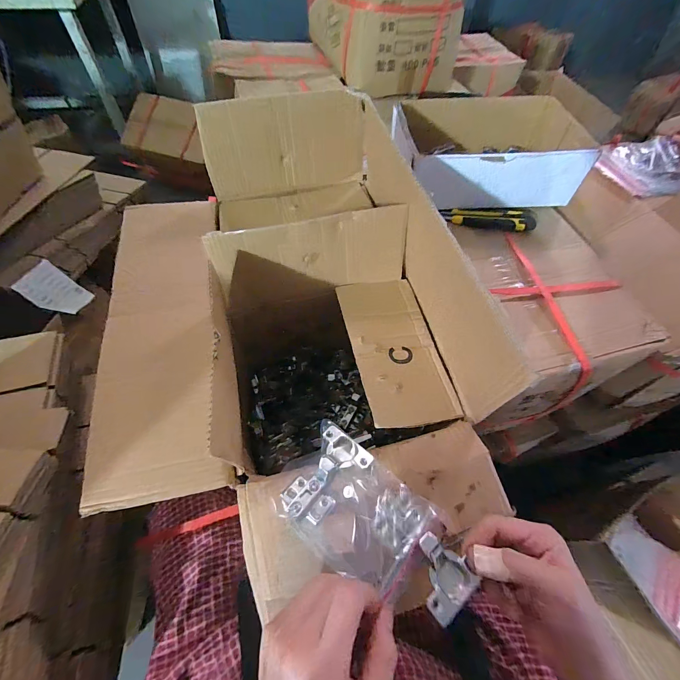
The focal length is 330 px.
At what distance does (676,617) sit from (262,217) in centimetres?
101.6

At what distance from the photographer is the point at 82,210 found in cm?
81.8

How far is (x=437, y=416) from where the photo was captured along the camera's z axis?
15.85 inches

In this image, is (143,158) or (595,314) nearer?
(595,314)

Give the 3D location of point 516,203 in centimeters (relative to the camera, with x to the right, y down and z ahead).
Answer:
(30.8, -23.9, 57.0)

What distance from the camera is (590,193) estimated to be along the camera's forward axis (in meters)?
0.623

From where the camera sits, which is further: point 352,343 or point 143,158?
point 143,158

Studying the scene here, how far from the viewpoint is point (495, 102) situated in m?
0.625

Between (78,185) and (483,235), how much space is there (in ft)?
3.115

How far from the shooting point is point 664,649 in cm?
45.6

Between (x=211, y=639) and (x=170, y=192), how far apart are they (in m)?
2.077

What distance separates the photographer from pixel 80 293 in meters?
0.744

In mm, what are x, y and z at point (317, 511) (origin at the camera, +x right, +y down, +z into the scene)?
(-22, 171, 325)

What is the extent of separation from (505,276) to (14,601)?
73.5 centimetres

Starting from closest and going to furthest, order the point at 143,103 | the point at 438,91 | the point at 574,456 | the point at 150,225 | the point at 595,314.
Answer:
the point at 595,314 → the point at 150,225 → the point at 574,456 → the point at 438,91 → the point at 143,103

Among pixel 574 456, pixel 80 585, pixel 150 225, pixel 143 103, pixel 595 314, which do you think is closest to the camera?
pixel 80 585

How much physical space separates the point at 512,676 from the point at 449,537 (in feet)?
0.556

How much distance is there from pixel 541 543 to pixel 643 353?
1.230ft

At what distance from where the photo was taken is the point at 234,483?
35.7 cm

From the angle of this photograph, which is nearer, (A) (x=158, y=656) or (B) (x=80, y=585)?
(A) (x=158, y=656)

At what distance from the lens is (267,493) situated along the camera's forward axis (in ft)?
1.122

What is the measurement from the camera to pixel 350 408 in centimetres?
57.7

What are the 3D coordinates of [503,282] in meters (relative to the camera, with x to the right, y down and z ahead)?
(0.266, -0.093, 0.533)
